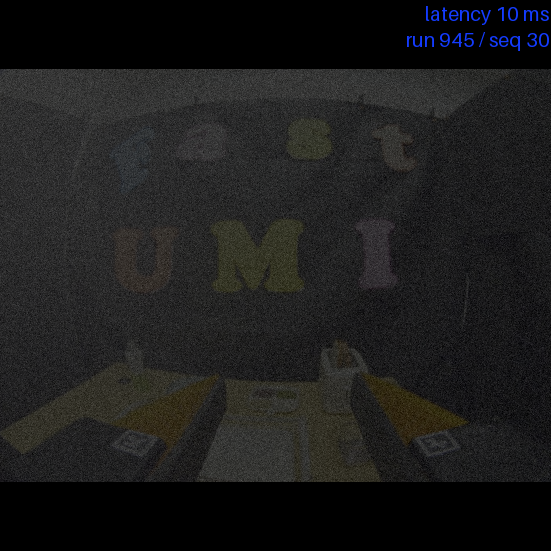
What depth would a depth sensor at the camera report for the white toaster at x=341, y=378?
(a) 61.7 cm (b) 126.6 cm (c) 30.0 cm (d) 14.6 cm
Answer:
a
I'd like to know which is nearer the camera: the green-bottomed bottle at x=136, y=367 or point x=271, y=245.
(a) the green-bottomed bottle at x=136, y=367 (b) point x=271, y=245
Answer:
a
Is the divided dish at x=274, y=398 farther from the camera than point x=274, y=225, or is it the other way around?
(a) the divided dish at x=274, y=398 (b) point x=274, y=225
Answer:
b
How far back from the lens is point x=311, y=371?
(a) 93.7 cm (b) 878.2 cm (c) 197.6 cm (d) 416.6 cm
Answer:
a
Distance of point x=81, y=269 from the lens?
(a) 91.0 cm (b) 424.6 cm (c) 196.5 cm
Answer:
a
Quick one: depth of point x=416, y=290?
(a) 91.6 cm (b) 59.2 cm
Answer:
a
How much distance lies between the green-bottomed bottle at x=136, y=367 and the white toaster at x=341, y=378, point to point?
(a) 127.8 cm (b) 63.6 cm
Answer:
b
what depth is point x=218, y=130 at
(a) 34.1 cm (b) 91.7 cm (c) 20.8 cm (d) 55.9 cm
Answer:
b
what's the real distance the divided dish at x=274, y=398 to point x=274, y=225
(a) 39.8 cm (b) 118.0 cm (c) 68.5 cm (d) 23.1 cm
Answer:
c
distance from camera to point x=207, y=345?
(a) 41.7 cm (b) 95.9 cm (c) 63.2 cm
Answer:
b
